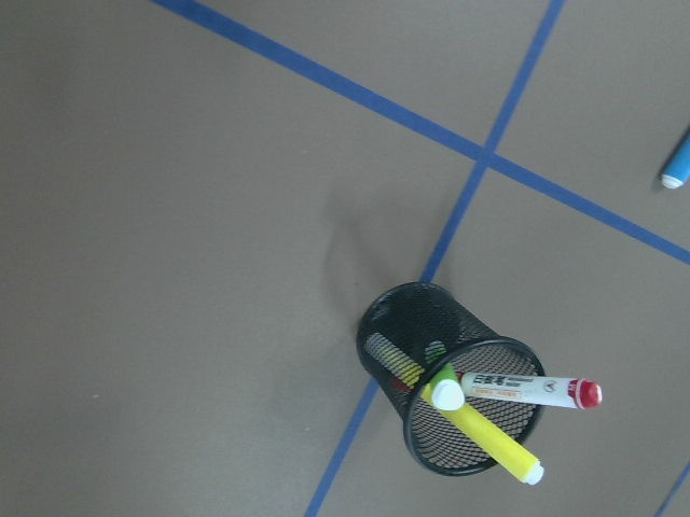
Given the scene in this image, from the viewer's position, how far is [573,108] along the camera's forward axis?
0.348m

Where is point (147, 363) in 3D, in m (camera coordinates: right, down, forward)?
(-0.126, 0.066, 0.320)

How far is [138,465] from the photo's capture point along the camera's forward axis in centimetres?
34.2

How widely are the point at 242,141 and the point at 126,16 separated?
8.5cm

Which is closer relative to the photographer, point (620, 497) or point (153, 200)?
point (153, 200)

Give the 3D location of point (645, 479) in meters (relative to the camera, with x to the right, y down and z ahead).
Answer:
(0.308, 0.225, 0.511)

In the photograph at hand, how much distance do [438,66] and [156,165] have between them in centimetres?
18.0

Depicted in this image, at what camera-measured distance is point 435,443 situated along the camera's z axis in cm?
30.3

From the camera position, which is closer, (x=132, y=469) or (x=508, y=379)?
(x=508, y=379)

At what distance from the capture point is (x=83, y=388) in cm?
31.3

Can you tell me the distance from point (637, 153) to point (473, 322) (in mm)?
191

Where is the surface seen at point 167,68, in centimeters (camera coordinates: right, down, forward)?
(-9.6, -10.4, 27.0)

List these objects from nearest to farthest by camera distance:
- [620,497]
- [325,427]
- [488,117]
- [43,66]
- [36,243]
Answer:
[43,66], [36,243], [488,117], [325,427], [620,497]

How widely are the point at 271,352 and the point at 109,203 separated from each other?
0.459ft

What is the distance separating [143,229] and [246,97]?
0.098 meters

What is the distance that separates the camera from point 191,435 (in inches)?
13.62

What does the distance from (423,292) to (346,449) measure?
0.141 metres

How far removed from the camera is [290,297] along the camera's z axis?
13.14 inches

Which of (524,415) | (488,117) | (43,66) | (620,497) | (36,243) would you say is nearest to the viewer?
(43,66)

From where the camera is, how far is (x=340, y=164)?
0.314m

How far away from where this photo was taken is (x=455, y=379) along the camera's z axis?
26.8cm

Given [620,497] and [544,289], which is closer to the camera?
[544,289]

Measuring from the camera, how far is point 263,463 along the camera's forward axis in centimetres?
37.1
